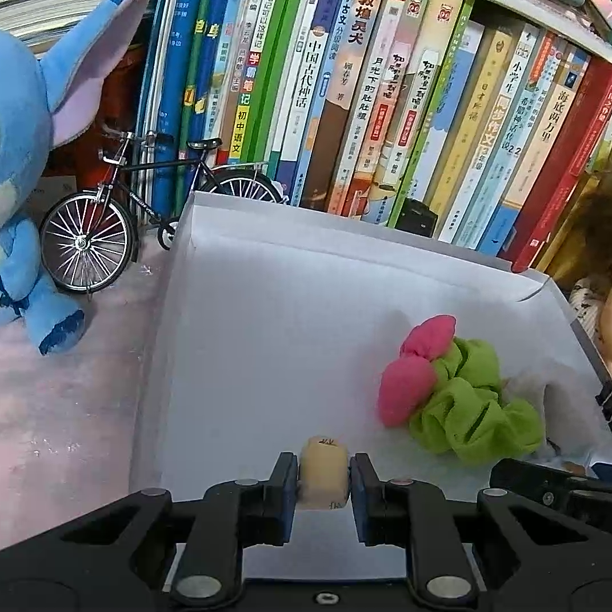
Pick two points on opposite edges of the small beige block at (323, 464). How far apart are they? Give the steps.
Real size ≈ 2.3 cm
Edges: (322, 509), (325, 438)
Size in pixels = √((325 − 322)² + (509 − 438)²) = 71 px
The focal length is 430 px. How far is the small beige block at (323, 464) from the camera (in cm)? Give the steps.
Distance = focal length × real size / size in pixels = 430 × 2.3 / 71 = 13.9 cm
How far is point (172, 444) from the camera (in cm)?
18.4
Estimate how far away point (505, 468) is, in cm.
15.8
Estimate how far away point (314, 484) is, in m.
0.13
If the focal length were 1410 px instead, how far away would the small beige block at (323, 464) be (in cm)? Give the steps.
Distance = focal length × real size / size in pixels = 1410 × 2.3 / 71 = 45.7 cm
